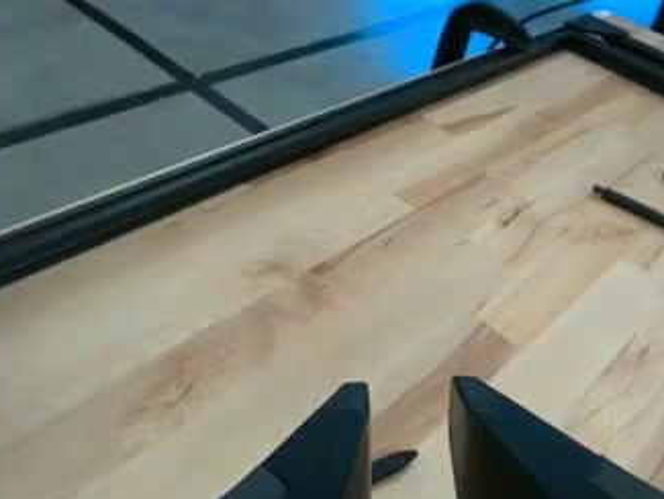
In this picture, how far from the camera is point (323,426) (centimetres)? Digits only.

8.5

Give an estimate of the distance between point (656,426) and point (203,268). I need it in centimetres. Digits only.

28.7

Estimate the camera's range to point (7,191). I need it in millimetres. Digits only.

1726

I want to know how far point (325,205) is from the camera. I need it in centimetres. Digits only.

48.5

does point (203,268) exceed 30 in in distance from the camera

No.

